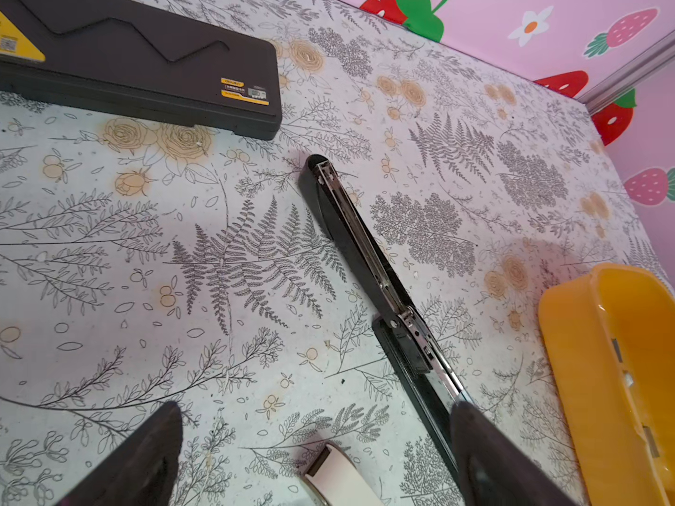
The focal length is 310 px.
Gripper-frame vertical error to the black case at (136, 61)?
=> 9.3 centimetres up
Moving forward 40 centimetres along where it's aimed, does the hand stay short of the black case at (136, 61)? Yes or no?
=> no
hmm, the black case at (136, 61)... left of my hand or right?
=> left
